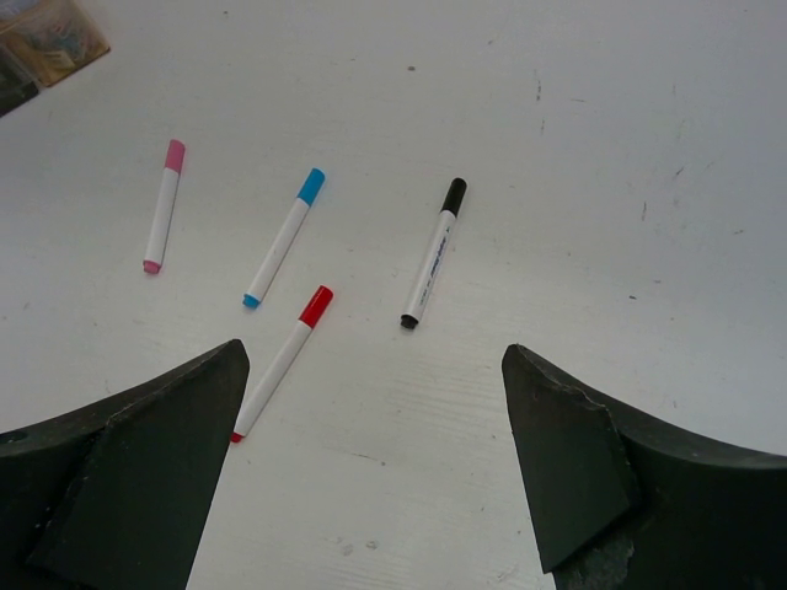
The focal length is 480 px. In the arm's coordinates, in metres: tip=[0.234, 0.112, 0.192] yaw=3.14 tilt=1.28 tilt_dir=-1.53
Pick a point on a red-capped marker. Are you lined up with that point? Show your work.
Red-capped marker: pixel (280, 363)
Where the gripper would land if lowered straight down: (420, 431)
Offset right in the image ≈ -0.097 m
Offset up in the image ≈ 0.047 m
Image right, in the arm's axes = (cos(yaw), sin(yaw)) = (cos(3.14), sin(3.14)) = (-1.000, 0.002)
Image up, in the arm's axes = (-sin(yaw), cos(yaw)) = (-0.002, -1.000)
Move = offset right * image right + offset up * image up = -0.097 * (-1.000, 0.002) + 0.047 * (-0.002, -1.000) = (0.097, -0.047) m
New position = tip + move = (0.234, 0.112) + (0.097, -0.047) = (0.331, 0.065) m
Length of the move = sqrt(0.097^2 + (-0.047)^2) = 0.108 m
Lined up (within 0.02 m)? 0.108 >= 0.02, so no
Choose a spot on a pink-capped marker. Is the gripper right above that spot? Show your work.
Pink-capped marker: pixel (162, 204)
Where the gripper would land if lowered straight down: (420, 431)
Offset right in the image ≈ -0.211 m
Offset up in the image ≈ 0.184 m
Image right, in the arm's axes = (cos(yaw), sin(yaw)) = (cos(3.14), sin(3.14)) = (-1.000, 0.002)
Image up, in the arm's axes = (-sin(yaw), cos(yaw)) = (-0.002, -1.000)
Move = offset right * image right + offset up * image up = -0.211 * (-1.000, 0.002) + 0.184 * (-0.002, -1.000) = (0.211, -0.184) m
New position = tip + move = (0.234, 0.112) + (0.211, -0.184) = (0.445, -0.072) m
Length of the move = sqrt(0.211^2 + (-0.184)^2) = 0.280 m
Lined up (within 0.02 m)? 0.280 >= 0.02, so no
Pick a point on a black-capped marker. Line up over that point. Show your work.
Black-capped marker: pixel (434, 252)
Where the gripper would land if lowered straight down: (420, 431)
Offset right in the image ≈ 0.013 m
Offset up in the image ≈ 0.125 m
Image right, in the arm's axes = (cos(yaw), sin(yaw)) = (cos(3.14), sin(3.14)) = (-1.000, 0.002)
Image up, in the arm's axes = (-sin(yaw), cos(yaw)) = (-0.002, -1.000)
Move = offset right * image right + offset up * image up = 0.013 * (-1.000, 0.002) + 0.125 * (-0.002, -1.000) = (-0.013, -0.125) m
New position = tip + move = (0.234, 0.112) + (-0.013, -0.125) = (0.221, -0.013) m
Length of the move = sqrt((-0.013)^2 + (-0.125)^2) = 0.126 m
Lined up before moving (within 0.02 m)? 0.126 >= 0.02, so no
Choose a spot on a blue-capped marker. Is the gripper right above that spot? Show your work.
Blue-capped marker: pixel (284, 237)
Where the gripper would land if lowered straight down: (420, 431)
Offset right in the image ≈ -0.101 m
Offset up in the image ≈ 0.143 m
Image right, in the arm's axes = (cos(yaw), sin(yaw)) = (cos(3.14), sin(3.14)) = (-1.000, 0.002)
Image up, in the arm's axes = (-sin(yaw), cos(yaw)) = (-0.002, -1.000)
Move = offset right * image right + offset up * image up = -0.101 * (-1.000, 0.002) + 0.143 * (-0.002, -1.000) = (0.101, -0.143) m
New position = tip + move = (0.234, 0.112) + (0.101, -0.143) = (0.335, -0.031) m
Length of the move = sqrt(0.101^2 + (-0.143)^2) = 0.175 m
Lined up (within 0.02 m)? 0.175 >= 0.02, so no
